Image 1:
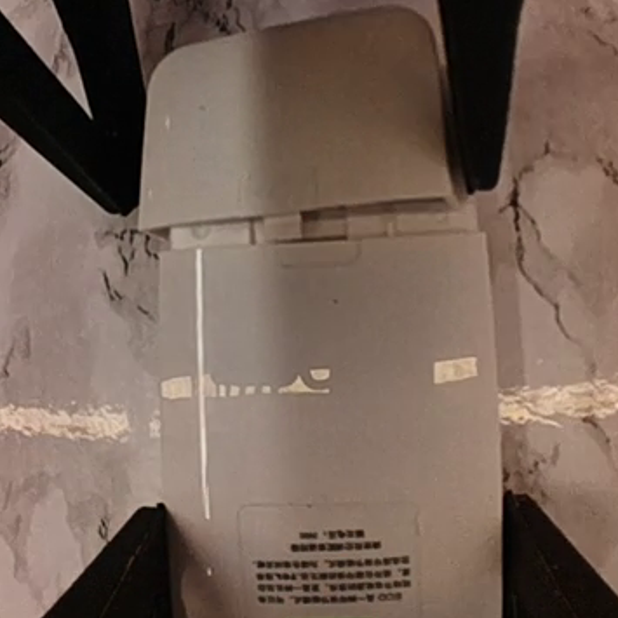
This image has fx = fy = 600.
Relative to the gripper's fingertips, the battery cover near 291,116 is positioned 7 mm to the left, 61 mm up and 35 mm forward.
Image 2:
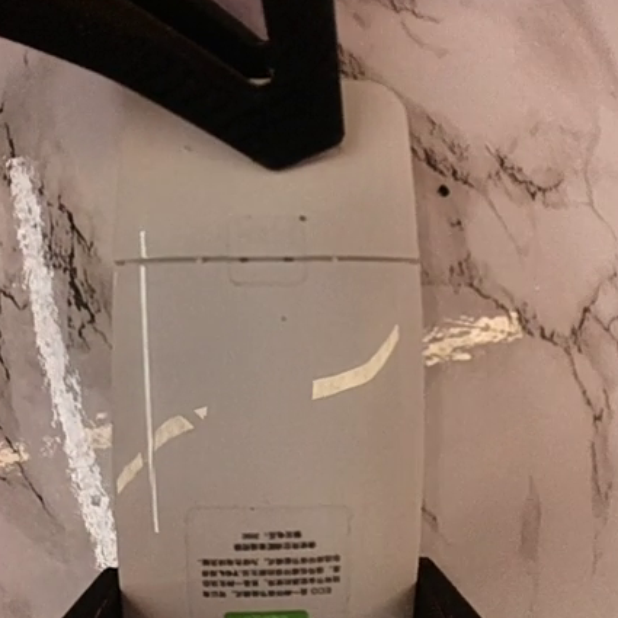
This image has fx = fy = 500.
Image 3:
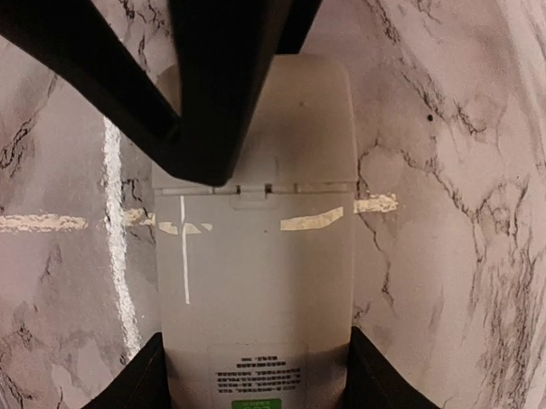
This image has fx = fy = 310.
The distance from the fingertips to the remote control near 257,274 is 33 mm.
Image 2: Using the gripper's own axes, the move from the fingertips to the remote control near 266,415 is 0 mm to the left, 39 mm up and 7 mm forward.
